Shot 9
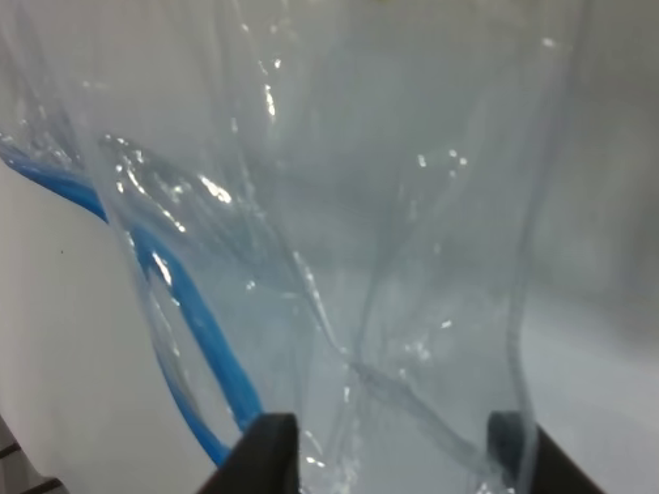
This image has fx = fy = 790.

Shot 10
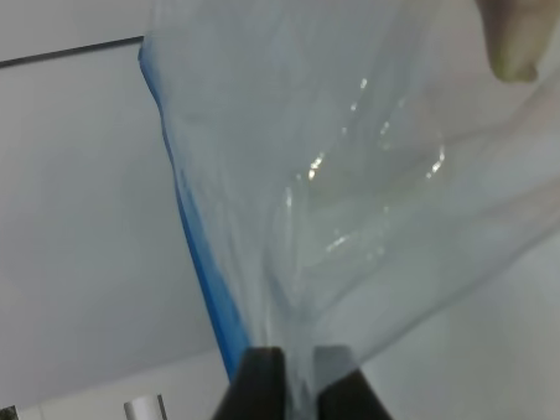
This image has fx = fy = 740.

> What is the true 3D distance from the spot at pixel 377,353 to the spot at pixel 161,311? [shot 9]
12.4 cm
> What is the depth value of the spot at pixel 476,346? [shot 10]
36.5 cm
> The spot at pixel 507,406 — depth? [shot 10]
35.2 cm
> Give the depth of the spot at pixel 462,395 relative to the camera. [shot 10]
39.4 cm
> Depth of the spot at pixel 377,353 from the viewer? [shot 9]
18.9 cm
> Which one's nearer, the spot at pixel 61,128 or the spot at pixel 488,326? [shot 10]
The spot at pixel 488,326
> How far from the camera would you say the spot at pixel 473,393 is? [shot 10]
38.1 cm
